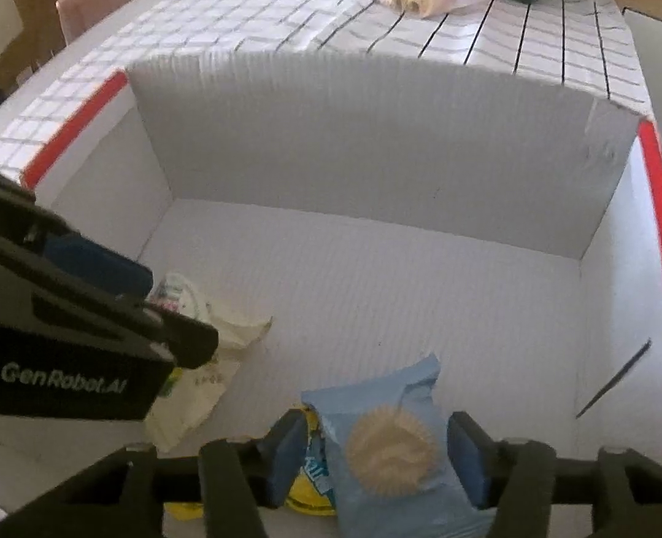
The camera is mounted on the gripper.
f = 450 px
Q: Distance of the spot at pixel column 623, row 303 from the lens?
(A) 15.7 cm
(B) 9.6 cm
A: (A) 15.7 cm
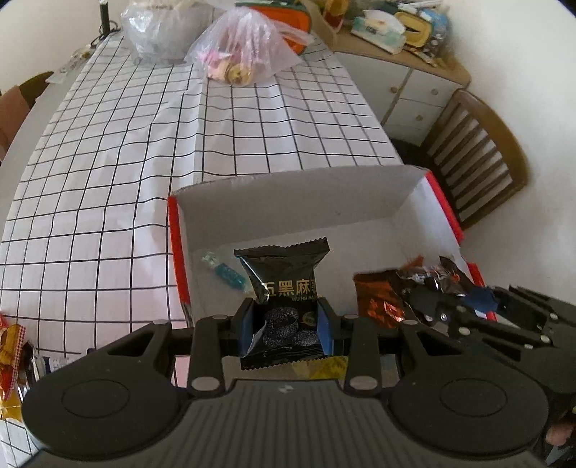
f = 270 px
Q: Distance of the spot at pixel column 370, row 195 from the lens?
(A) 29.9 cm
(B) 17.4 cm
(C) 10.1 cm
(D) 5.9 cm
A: (A) 29.9 cm
